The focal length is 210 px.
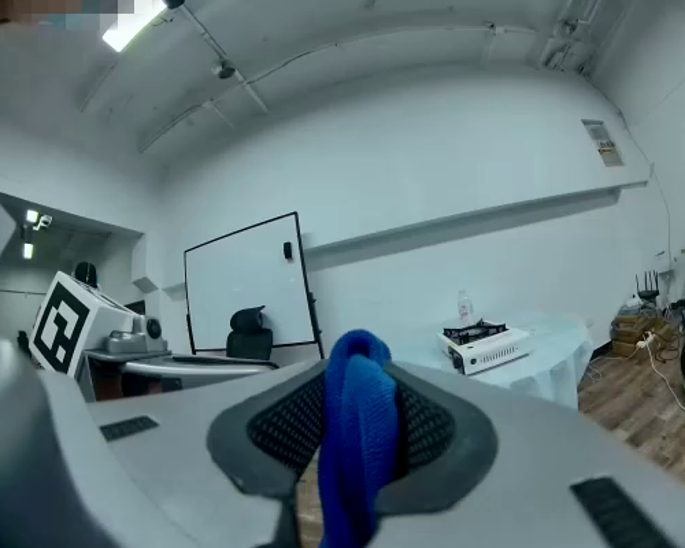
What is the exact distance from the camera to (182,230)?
1845 millimetres

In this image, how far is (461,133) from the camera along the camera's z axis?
126.7 centimetres

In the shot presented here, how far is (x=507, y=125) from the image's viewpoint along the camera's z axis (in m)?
1.167

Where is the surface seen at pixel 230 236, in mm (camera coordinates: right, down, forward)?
(-860, -277, 1483)

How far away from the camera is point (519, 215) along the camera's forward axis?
126.2 centimetres

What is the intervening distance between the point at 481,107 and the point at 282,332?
7.858 ft

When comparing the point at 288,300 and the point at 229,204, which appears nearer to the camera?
the point at 288,300

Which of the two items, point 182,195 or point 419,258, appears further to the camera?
point 182,195

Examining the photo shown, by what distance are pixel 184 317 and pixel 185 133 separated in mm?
1961

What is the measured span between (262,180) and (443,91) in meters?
1.807

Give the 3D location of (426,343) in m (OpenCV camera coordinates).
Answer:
(0.446, 0.378, 1.039)

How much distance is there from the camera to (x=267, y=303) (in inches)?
53.99

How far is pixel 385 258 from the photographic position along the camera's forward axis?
1.509 meters

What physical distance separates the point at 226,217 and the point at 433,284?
71.67 inches

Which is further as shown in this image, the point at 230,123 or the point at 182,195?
the point at 182,195

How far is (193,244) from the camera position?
178.9 cm

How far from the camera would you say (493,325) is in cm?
72.3
